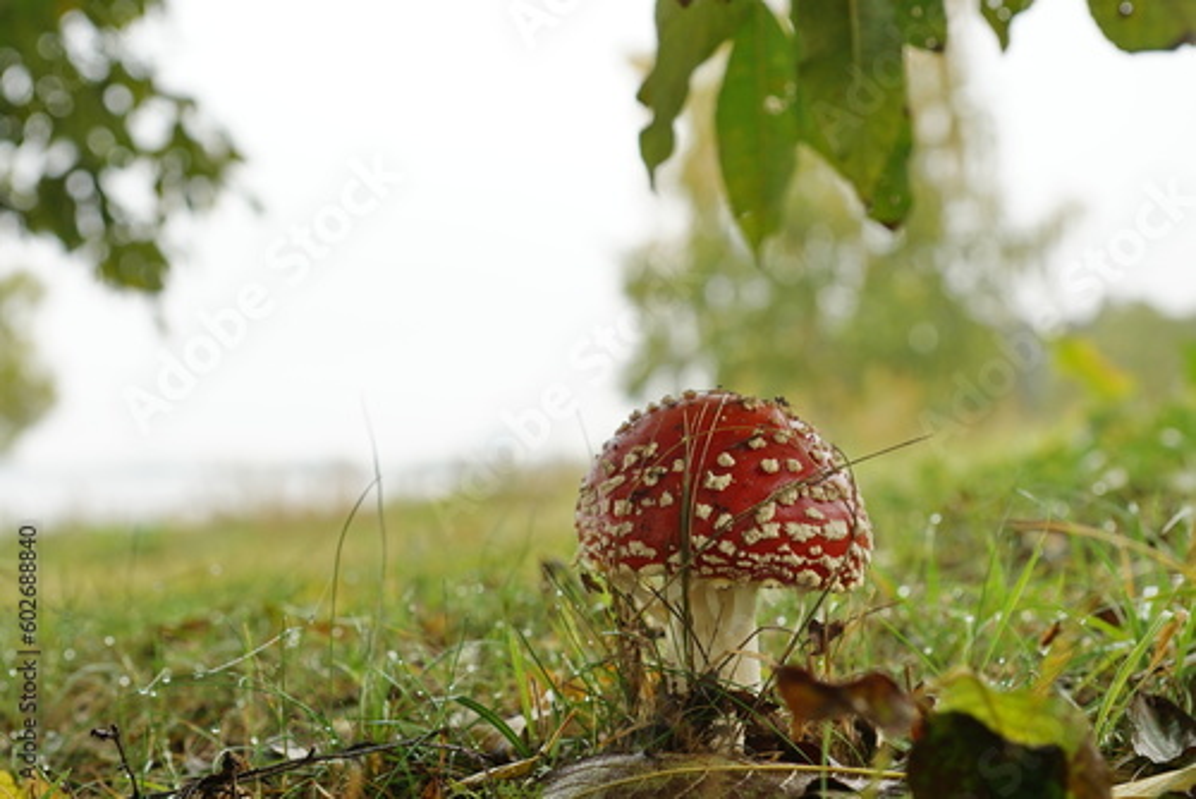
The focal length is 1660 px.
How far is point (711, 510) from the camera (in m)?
0.55
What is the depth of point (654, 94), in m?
0.56
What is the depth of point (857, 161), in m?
0.53
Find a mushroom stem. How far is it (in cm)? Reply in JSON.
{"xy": [716, 630], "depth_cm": 57.6}
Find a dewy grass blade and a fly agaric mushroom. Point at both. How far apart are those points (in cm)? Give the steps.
Dewy grass blade: at (496, 723), depth ≈ 54.2 cm
Fly agaric mushroom: at (721, 520), depth ≈ 54.8 cm
Offset across the image ≈ 9.9 cm
Depth offset = 54.8 − 54.2 = 0.6 cm
Distance = √(offset across the image² + depth offset²) = √(9.9² + 0.6²) = 9.9 cm
